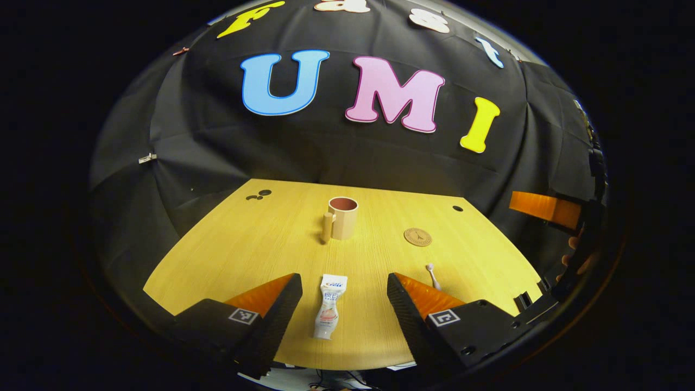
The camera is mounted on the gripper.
Prompt: The white toothpaste tube near (329, 307) is how far from the camera? (Unit: centimetres)
Response: 22.9 centimetres

Prompt: Give the depth of the round brown coaster near (417, 237) relative to the camera. (Unit: centimetres)
Response: 48.0 centimetres

Prompt: Can you estimate how far the round brown coaster near (417, 237) is from the wooden desktop near (260, 250)? (Unit: centimetres)
Response: 43.5 centimetres

